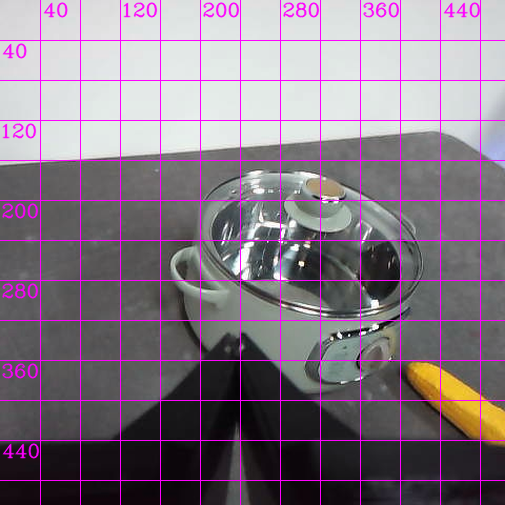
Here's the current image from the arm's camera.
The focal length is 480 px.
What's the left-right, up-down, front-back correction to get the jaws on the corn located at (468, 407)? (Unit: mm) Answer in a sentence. From the current fingertip position, the corn located at (468, 407) is reached by moving 236 millimeters to the right, 245 millimeters down and 286 millimeters forward.
